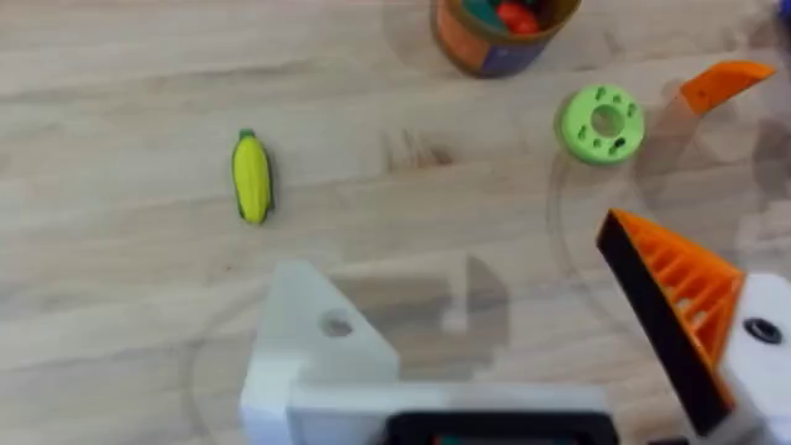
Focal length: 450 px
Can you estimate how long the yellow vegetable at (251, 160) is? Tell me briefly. 9.7 centimetres or so.
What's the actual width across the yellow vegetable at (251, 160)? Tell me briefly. I'd say 3.7 centimetres.
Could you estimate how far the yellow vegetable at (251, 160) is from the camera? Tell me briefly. I'd say 45.5 centimetres.
